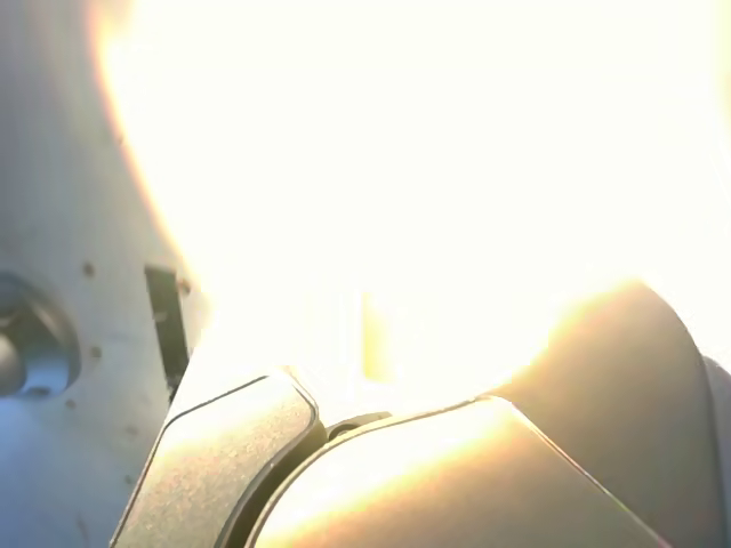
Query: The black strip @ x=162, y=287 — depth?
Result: Approximately 258 millimetres.
